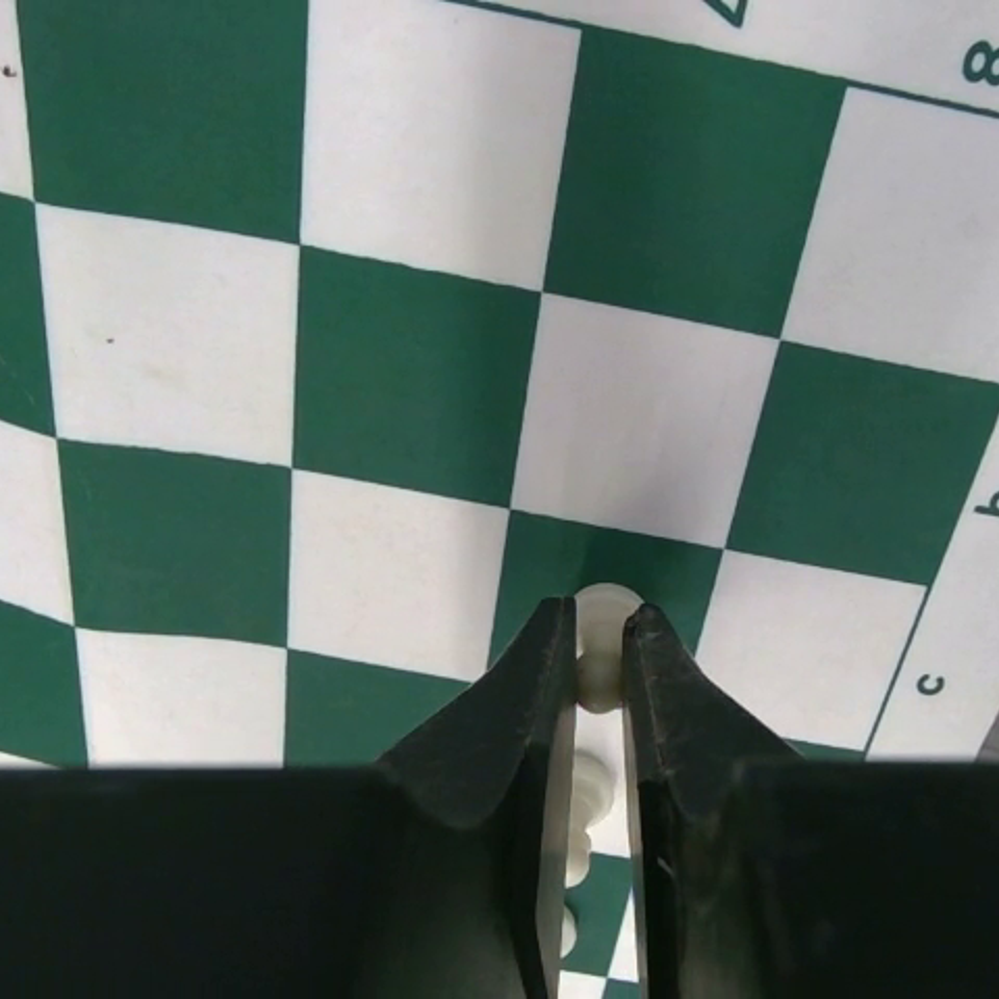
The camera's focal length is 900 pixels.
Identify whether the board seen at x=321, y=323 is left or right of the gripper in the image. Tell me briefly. Left, no doubt.
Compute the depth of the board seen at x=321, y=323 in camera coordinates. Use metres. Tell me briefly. The depth is 0.140 m.
